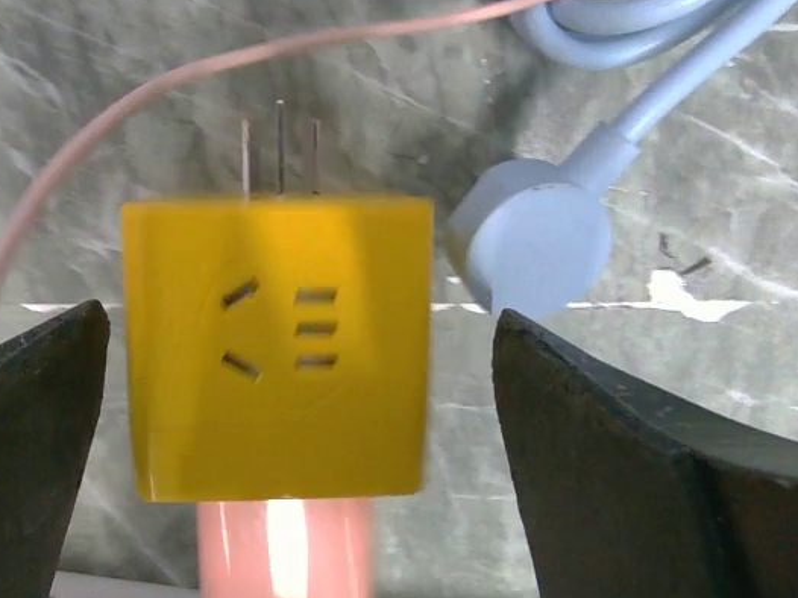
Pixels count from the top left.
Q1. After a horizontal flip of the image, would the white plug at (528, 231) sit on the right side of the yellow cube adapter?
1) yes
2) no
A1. 2) no

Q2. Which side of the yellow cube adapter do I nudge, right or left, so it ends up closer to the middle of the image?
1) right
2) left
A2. 2) left

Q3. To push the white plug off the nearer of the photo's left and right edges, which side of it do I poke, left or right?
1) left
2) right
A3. 1) left

